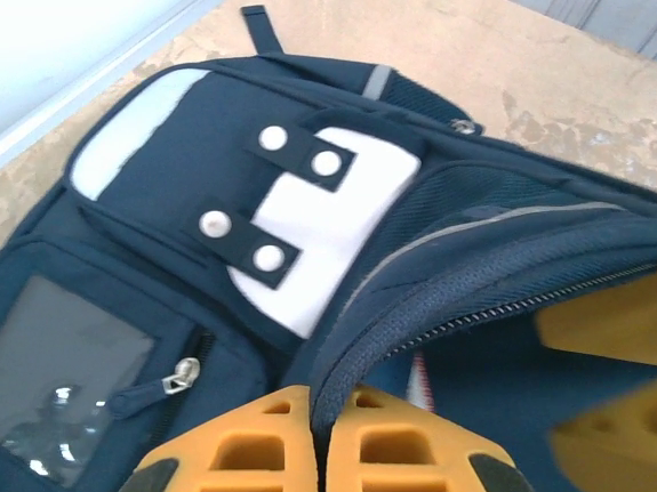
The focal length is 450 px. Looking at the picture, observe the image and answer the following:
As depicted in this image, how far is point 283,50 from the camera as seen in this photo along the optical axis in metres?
0.446

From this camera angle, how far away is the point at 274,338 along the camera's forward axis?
0.224m

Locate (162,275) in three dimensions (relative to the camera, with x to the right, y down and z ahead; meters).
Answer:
(-0.092, 0.017, 0.245)

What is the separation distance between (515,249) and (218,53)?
432 mm

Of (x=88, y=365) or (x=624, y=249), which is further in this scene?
(x=88, y=365)

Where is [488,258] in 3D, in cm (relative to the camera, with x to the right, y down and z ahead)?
(2.7, 0.2, 7.5)

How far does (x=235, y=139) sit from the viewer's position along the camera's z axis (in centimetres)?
27.3

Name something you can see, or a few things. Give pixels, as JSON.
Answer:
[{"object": "clear window pocket", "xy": [57, 364]}]

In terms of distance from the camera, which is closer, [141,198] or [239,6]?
[141,198]

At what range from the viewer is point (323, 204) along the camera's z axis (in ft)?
0.801

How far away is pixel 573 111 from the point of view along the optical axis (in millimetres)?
440

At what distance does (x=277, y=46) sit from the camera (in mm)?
444

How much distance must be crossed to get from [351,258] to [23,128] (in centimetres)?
32.5

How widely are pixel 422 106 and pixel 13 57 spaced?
34.4 centimetres

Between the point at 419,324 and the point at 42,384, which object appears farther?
the point at 42,384

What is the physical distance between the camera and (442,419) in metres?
0.073

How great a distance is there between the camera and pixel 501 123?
0.422 metres

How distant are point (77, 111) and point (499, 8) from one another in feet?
1.528
